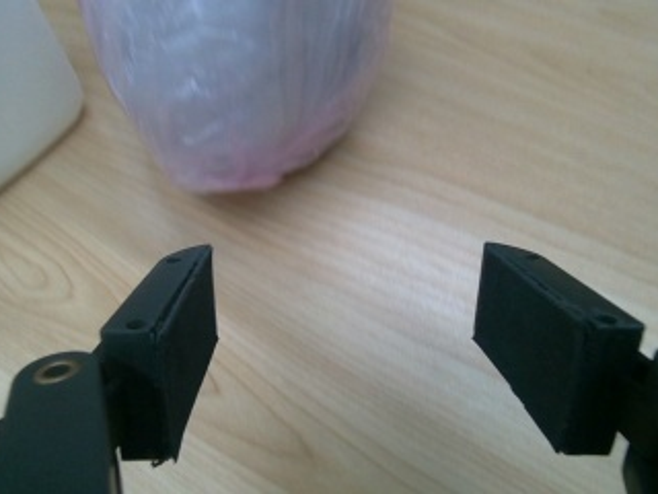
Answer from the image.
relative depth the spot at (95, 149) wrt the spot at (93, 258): 0.031 metres.
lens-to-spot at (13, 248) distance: 0.194 metres.
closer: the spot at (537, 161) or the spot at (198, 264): The spot at (198, 264).
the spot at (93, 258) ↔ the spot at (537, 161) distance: 0.206 metres.
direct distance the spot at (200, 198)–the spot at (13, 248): 0.086 metres.
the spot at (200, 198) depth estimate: 0.205 metres.
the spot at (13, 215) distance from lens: 0.203 metres.
